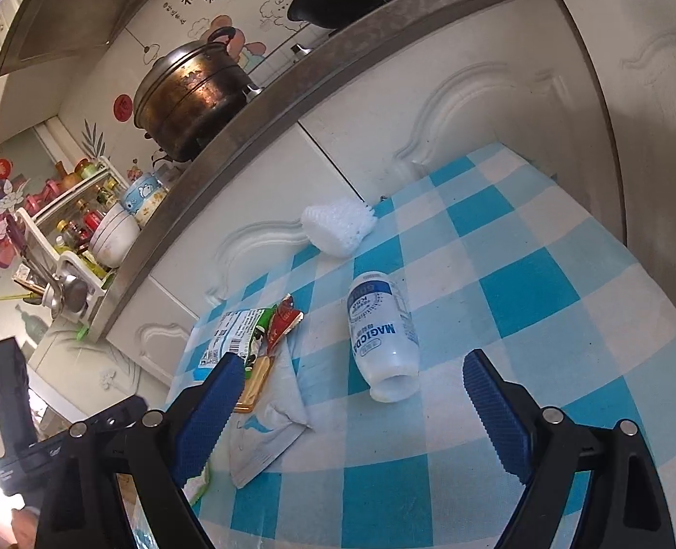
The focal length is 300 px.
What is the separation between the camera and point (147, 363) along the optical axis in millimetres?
723

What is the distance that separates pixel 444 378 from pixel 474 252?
0.353 ft

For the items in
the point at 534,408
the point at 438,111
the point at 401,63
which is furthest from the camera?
the point at 438,111

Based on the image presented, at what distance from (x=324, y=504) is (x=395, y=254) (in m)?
0.229

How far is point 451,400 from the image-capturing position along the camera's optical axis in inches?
6.04

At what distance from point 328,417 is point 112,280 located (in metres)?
0.571

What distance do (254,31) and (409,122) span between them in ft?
2.240

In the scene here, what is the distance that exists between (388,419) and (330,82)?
0.346 meters

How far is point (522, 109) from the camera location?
0.983ft

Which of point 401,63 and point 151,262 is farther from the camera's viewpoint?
point 151,262

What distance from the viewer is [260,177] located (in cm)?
39.3

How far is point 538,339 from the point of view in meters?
0.140

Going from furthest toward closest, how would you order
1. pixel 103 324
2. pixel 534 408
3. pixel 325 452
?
pixel 103 324 → pixel 325 452 → pixel 534 408

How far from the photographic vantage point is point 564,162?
0.333m

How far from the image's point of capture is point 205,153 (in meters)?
0.344

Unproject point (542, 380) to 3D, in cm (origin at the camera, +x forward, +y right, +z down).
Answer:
(12.3, 10.6, 5.6)

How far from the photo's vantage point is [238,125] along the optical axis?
1.059 feet

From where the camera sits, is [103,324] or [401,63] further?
[103,324]

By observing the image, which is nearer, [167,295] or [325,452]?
[325,452]

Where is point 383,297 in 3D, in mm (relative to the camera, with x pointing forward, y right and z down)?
(197, 30, 15)

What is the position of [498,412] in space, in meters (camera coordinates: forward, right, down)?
(0.076, 0.049, 0.043)

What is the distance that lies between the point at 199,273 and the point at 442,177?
428 millimetres

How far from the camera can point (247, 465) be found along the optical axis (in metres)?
0.194
